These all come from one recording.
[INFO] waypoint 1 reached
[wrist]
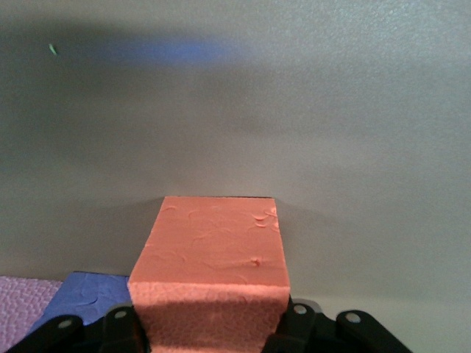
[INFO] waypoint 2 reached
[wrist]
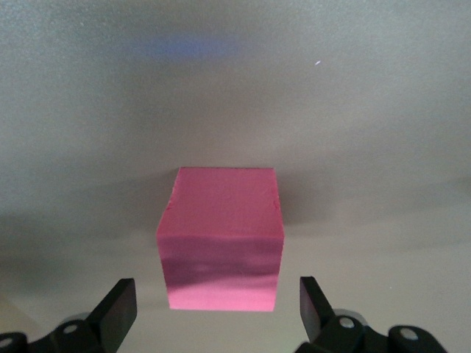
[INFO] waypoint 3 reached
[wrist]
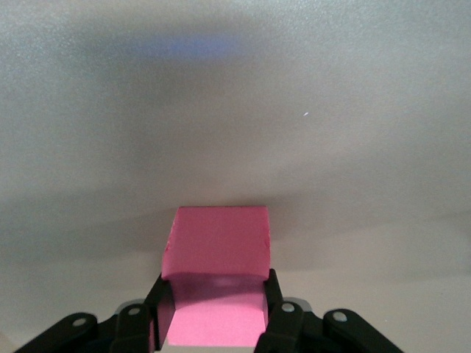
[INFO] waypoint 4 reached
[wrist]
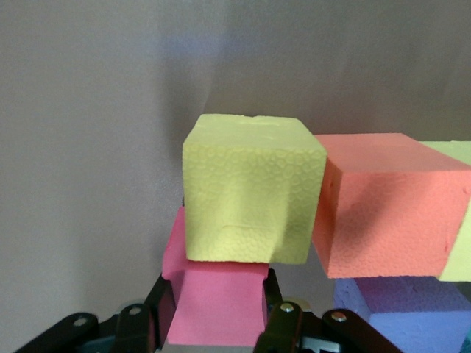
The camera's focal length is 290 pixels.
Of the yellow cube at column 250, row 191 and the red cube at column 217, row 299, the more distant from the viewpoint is the red cube.
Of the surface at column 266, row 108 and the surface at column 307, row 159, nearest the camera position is the surface at column 307, row 159.
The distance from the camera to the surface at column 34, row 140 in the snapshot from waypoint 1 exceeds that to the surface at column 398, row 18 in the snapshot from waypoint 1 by 2.3 centimeters.
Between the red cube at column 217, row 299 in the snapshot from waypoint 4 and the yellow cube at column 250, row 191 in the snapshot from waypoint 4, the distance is 6.2 centimeters.
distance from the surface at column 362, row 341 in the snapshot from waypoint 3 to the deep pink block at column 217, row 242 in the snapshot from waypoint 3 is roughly 8.5 centimeters
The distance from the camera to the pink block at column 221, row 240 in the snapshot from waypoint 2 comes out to 13.0 centimeters.
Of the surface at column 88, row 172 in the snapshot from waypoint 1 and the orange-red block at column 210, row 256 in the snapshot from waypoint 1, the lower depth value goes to the orange-red block at column 210, row 256 in the snapshot from waypoint 1.
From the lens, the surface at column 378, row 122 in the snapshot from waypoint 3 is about 16.0 centimeters away.
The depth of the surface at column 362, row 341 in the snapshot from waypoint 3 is 9.3 centimeters.
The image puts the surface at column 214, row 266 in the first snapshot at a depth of 10.6 centimeters.
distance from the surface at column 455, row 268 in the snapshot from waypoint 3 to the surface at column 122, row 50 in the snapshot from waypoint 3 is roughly 27.0 centimeters
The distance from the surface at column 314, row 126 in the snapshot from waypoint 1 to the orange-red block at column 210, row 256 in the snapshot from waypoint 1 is 7.9 centimeters.
